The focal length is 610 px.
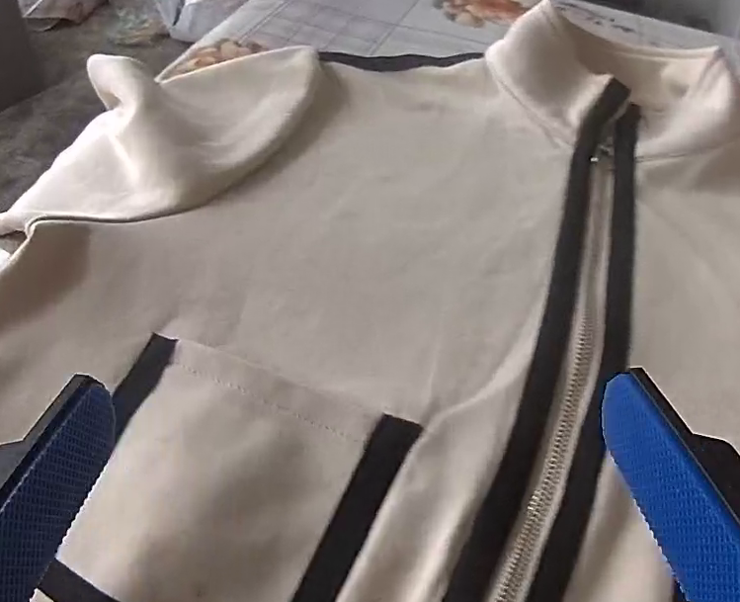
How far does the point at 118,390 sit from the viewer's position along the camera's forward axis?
0.244 m

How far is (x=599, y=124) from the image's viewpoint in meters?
0.346

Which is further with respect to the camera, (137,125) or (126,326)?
(137,125)

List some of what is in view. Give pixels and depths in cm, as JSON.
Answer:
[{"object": "black-outlined patch pocket", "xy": [238, 515], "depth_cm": 20.9}]

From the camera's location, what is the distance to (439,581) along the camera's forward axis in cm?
19.4

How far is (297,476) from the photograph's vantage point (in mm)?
222

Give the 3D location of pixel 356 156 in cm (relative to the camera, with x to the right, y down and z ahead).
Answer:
(-0.8, -8.3, 34.3)

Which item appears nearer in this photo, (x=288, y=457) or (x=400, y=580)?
(x=400, y=580)

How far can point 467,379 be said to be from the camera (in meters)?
0.252

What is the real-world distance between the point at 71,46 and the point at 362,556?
1614 millimetres

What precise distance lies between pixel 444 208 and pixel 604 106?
0.133 m

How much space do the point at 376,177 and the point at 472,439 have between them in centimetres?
16.1

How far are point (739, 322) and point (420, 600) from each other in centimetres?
20.4

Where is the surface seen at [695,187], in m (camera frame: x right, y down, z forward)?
(0.198, -0.063, 0.327)

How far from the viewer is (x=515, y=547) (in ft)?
0.668

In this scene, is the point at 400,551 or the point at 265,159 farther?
the point at 265,159

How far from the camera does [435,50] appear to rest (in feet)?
1.408

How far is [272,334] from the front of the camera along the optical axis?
0.864 feet
